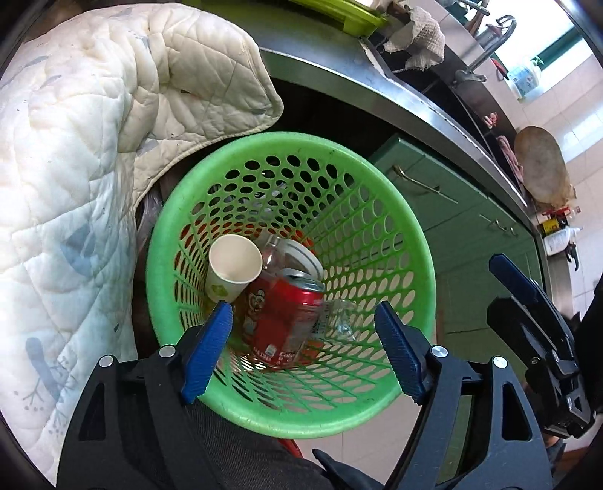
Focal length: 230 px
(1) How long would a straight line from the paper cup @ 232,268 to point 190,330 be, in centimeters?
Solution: 19.2 cm
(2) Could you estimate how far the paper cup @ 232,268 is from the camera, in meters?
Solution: 0.274 m
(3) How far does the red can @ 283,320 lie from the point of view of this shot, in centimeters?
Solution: 24.7 cm
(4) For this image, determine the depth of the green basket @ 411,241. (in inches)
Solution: 9.7 in
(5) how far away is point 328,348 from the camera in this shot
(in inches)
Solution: 10.8 in
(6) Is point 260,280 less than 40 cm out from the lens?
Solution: yes
